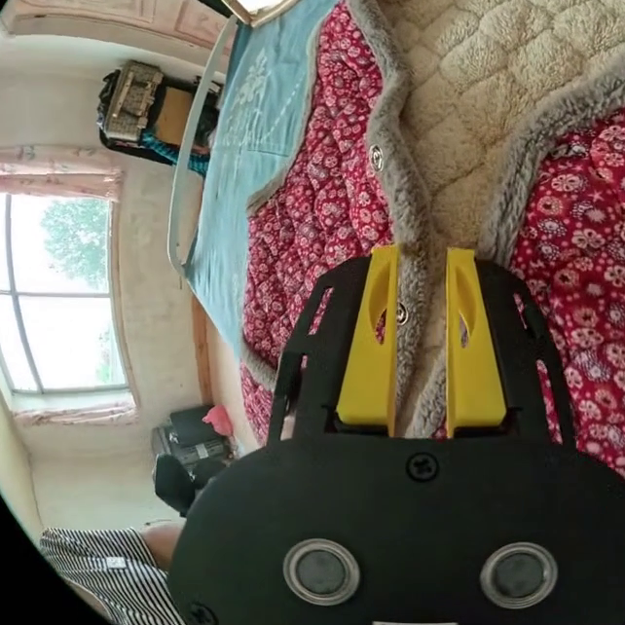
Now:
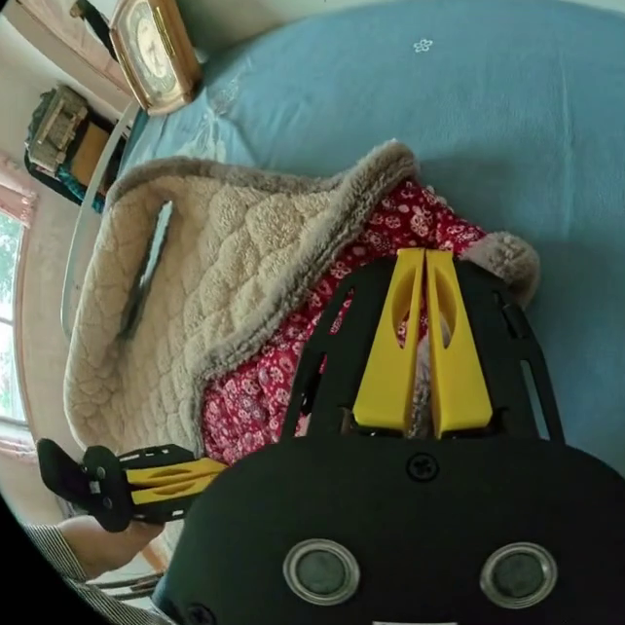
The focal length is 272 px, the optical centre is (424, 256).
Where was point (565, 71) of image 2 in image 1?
out of view
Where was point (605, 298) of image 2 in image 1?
out of view
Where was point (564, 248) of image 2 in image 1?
out of view
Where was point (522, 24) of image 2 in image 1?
out of view
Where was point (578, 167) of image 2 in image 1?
out of view
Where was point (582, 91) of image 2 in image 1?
out of view
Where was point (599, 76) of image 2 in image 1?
out of view
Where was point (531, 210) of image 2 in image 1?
out of view
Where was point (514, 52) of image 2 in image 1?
out of view
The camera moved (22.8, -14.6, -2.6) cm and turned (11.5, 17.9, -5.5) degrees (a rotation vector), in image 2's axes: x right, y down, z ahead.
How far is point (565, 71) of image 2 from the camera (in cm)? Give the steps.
Same point in image 1: out of view, so can't triangulate
Depth ≈ 20.7 cm
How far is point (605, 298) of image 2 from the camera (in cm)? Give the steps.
Same point in image 1: out of view, so can't triangulate
Depth ≈ 16.3 cm
